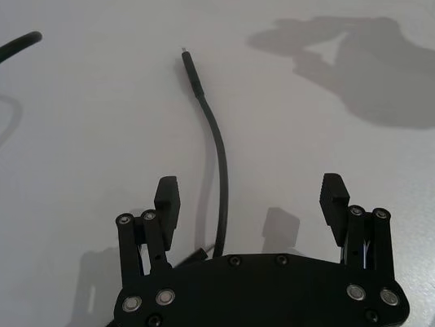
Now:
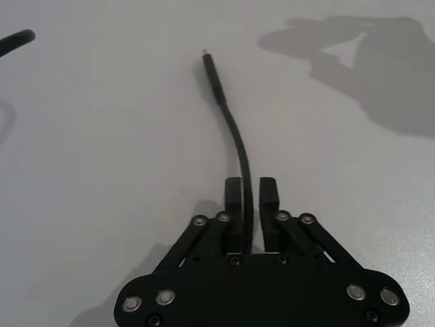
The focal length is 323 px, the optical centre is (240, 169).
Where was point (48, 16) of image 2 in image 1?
[51, 18]
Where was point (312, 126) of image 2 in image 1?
[295, 119]
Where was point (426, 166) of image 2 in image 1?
[398, 154]
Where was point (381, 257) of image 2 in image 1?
hidden
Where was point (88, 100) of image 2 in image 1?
[89, 96]
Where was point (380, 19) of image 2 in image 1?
[361, 19]
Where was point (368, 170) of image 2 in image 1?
[345, 158]
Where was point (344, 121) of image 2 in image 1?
[325, 114]
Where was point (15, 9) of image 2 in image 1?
[20, 11]
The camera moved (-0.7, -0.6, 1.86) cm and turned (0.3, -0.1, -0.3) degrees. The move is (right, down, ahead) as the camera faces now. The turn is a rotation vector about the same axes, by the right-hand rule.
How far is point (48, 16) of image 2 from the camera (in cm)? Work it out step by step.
In image 1: (51, 18)
Lens distortion: small
Corrected for the turn = (51, 18) rotated by (-0.3, 0.1, 0.3) degrees = (53, 19)
Parallax in x = 53 - 48 = 5 px, too small to triangulate
Depth ~ 25.1 cm
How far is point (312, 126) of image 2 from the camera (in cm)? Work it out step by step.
In image 1: (295, 119)
Lens distortion: small
Corrected for the turn = (295, 119) rotated by (-0.3, 0.1, 0.3) degrees = (296, 121)
Parallax in x = 296 - 312 = -16 px
Pixels from centre = 296 - 240 = 56 px
Depth = (focal length * move right - pixels from centre * move ahead) / parallax = (323 * (-0.7) - 56 * 1.86) / (-16) = (-226.1 - 104.16) / (-16) = -330.26 / (-16) = 20.6 cm
